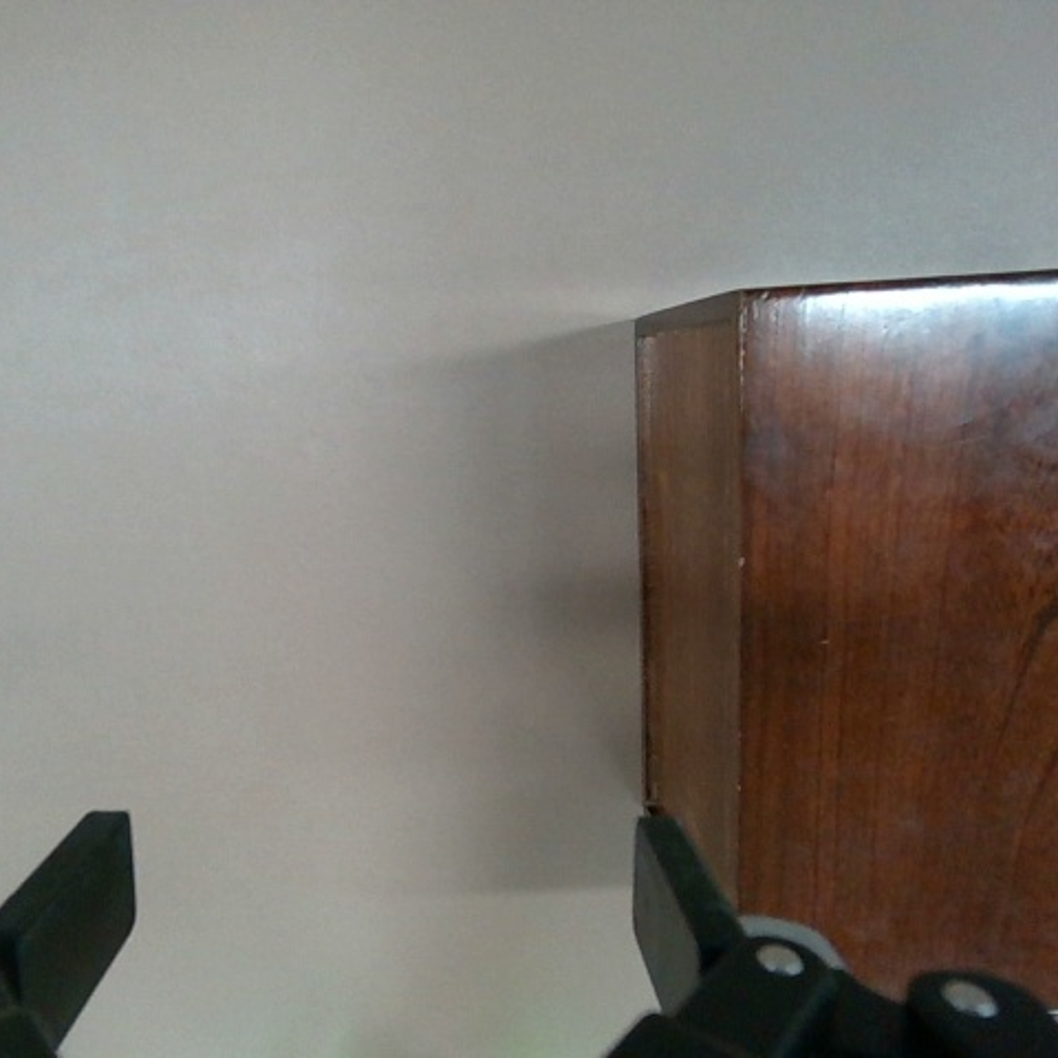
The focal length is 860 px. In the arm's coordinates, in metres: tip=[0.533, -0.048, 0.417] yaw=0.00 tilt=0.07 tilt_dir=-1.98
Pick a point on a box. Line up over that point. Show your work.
Box: pixel (915, 640)
Going straight down, the gripper lands at: (439, 534)
Gap right in the picture ≈ 0.213 m
Gap up in the picture ≈ -0.018 m
Picture right, in the arm's axes = (cos(yaw), sin(yaw)) = (cos(0.00), sin(0.00)) = (1.000, 0.000)
Picture up, in the arm's axes = (-sin(yaw), cos(yaw)) = (0.000, 1.000)
Move = gap right · picture right + gap up · picture up = 0.213 · (1.000, 0.000) + (-0.018) · (0.000, 1.000) = (0.213, -0.018) m
Target = tip + move = (0.533, -0.048) + (0.213, -0.018) = (0.746, -0.066) m
Length of the move = √(0.213² + (-0.018)²) = 0.214 m
Already lined up (within 0.02 m)? 0.214 ≥ 0.02, so no
